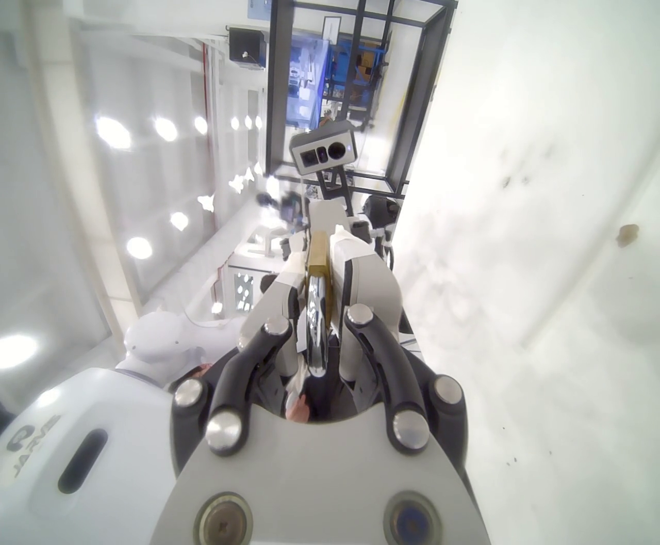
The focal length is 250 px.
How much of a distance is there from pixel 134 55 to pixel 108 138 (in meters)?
1.447

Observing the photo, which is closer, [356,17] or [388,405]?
[388,405]

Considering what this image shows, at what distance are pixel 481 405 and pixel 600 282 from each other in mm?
151

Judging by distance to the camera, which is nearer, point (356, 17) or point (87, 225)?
point (356, 17)

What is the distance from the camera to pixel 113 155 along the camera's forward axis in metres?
3.583

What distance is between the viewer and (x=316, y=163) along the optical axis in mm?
261

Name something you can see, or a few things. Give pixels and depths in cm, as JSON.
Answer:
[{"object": "lock", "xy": [317, 257], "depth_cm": 11.2}]

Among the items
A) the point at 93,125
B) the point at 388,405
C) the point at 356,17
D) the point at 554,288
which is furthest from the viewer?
the point at 93,125

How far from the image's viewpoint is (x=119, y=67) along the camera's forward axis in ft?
11.593

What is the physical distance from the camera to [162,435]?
30.5 cm

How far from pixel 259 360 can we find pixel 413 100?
1.616 meters

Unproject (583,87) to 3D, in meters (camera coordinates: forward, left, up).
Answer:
(0.158, -0.181, 0.123)

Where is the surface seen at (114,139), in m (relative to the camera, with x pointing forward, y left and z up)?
(3.599, 3.265, 1.859)

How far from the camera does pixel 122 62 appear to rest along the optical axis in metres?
3.556

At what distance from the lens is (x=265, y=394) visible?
7.6 cm

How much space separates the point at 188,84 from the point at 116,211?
2.738m

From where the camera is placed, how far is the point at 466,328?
26.7 centimetres

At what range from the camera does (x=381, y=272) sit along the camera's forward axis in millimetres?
99
